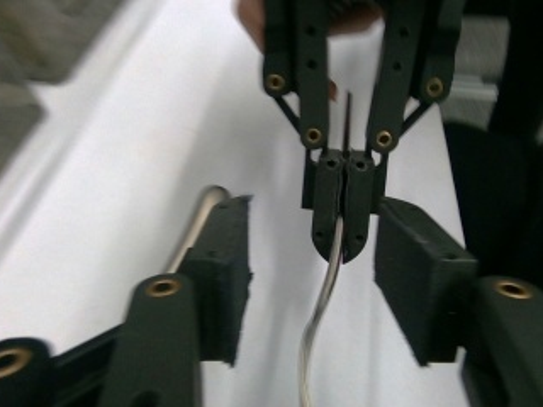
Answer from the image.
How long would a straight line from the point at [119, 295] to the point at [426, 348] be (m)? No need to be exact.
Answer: Approximately 0.15 meters.
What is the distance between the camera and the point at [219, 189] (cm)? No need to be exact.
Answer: Estimated at 21 centimeters.
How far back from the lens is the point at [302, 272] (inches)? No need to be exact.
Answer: Close to 7 inches.
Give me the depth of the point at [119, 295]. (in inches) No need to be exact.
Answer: The depth is 7 inches.
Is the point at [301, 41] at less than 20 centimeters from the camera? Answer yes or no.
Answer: yes
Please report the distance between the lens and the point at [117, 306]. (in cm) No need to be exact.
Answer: The point at [117, 306] sits about 17 centimeters away.
